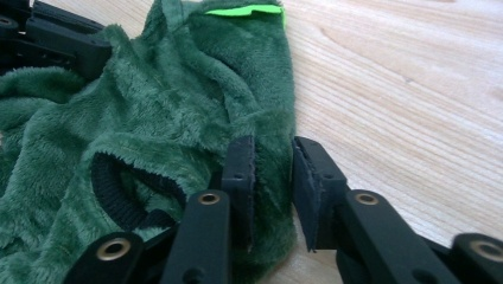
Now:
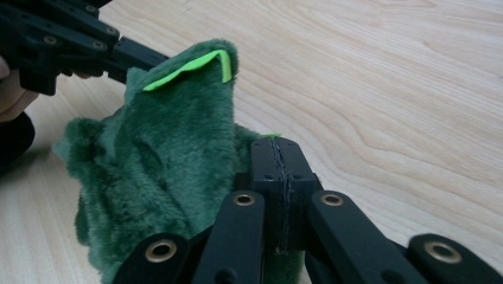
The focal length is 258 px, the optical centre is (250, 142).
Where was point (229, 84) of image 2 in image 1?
moved
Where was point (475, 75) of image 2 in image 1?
[382, 79]
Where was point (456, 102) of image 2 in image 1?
[358, 123]
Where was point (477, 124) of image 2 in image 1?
[382, 159]
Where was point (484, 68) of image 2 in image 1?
[393, 67]
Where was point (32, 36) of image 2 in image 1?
out of view
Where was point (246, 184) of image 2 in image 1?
on the gripper
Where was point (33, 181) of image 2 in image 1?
out of view
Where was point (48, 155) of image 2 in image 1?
out of view
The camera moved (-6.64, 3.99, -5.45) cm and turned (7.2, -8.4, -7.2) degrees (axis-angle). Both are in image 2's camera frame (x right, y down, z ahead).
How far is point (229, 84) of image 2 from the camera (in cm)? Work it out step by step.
Match in image 1: it moved, so can't triangulate
Depth ≈ 10.9 cm
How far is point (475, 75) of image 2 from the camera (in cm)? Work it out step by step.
Match in image 1: (382, 79)
Lens distortion: small
Corrected for the turn = (382, 79) rotated by (-7.2, 8.4, 7.2) degrees = (436, 129)
Shift in y = 129 − 75 = 54 px
Pixels from centre = 129 − 142 = -13 px
Depth = (focal length × move down − pixels from centre × move ahead) ÷ shift = (258 × 3.99 − (-13) × (-5.45)) ÷ 54 = (1029.42 − 70.85) ÷ 54 = 958.57 ÷ 54 = 17.8 cm
